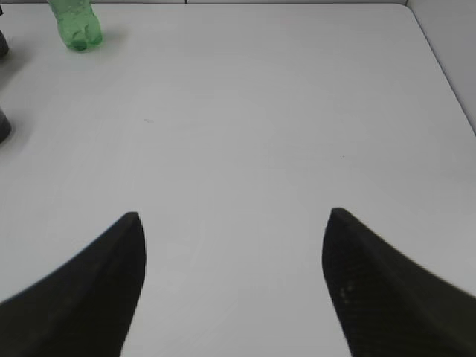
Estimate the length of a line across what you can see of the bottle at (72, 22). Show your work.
Physical size ≈ 5.2 cm
Opposite edges: (58, 28), (93, 15)
Apparent size = √((93 - 58)² + (28 - 15)²) = 37 px
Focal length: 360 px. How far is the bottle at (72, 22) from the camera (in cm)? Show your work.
Distance = focal length × physical size / apparent size = 360 × 5.2 / 37 = 50.6 cm
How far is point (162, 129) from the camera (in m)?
0.456
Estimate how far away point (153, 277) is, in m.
0.343
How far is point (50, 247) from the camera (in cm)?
36.2
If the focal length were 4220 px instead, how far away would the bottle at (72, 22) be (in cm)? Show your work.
Distance = focal length × physical size / apparent size = 4220 × 5.2 / 37 = 593.1 cm
